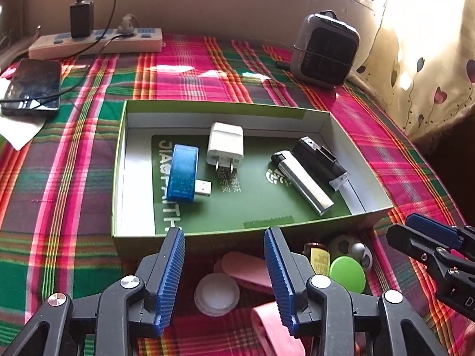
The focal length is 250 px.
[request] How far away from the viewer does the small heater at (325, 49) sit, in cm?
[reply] About 38 cm
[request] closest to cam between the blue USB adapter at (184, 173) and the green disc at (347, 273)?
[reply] The green disc
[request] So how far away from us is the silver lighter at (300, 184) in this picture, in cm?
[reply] About 23 cm
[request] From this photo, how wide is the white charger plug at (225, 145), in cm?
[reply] About 3 cm
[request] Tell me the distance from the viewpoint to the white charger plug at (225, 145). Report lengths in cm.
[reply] About 23 cm
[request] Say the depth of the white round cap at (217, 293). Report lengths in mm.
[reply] About 142 mm
